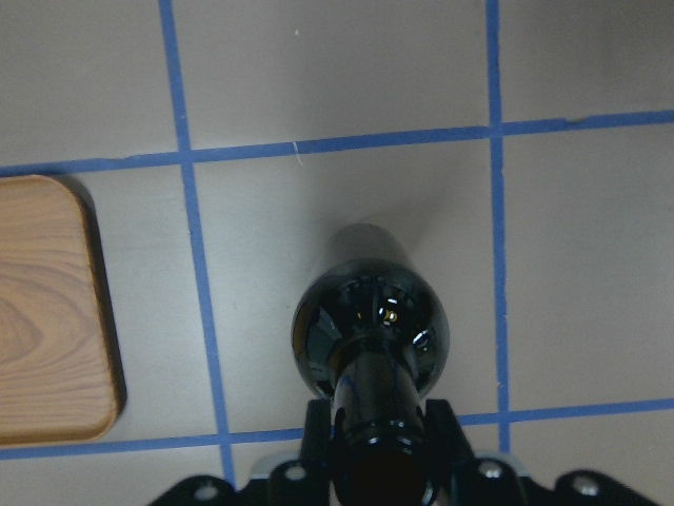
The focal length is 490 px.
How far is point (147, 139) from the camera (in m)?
0.380
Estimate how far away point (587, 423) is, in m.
0.423
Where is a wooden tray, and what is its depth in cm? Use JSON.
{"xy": [61, 390], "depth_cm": 41.5}
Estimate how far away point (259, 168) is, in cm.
38.4
